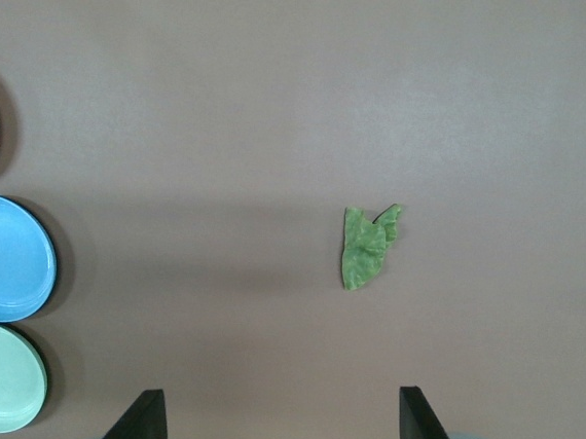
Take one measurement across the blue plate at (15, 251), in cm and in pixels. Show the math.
Actual size ≈ 17.7 cm
Edge pixels: (17, 206), (17, 320)
Apparent size = 320 - 206 = 114 px
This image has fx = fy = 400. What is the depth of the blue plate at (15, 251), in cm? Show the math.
Distance = focal length * actual size / apparent size = 400 * 17.7 / 114 = 62.1 cm
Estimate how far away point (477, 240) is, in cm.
55.4
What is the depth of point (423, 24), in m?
0.504
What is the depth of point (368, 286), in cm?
58.0
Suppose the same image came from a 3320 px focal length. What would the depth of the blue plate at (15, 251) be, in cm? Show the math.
Distance = focal length * actual size / apparent size = 3320 * 17.7 / 114 = 515.5 cm
